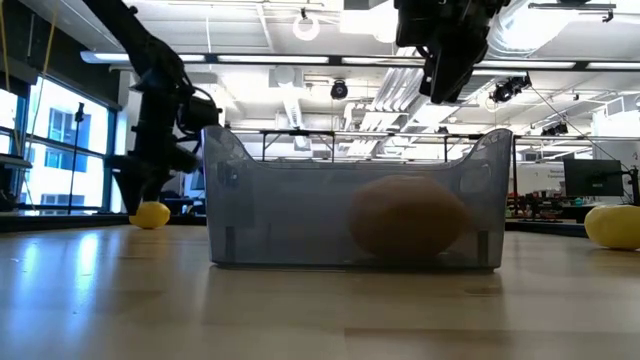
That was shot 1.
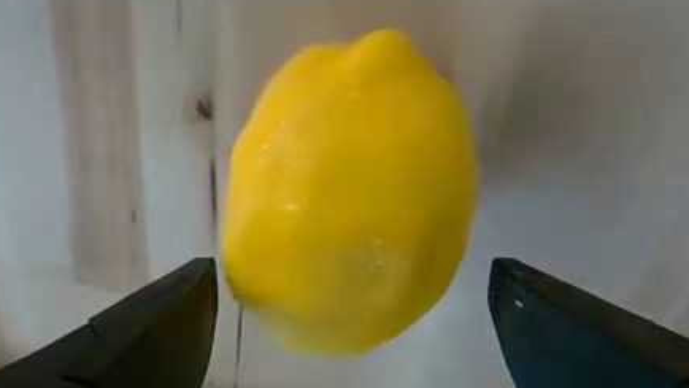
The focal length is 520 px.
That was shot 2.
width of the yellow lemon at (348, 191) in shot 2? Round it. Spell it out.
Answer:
two inches
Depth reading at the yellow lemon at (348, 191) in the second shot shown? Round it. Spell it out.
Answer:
three inches
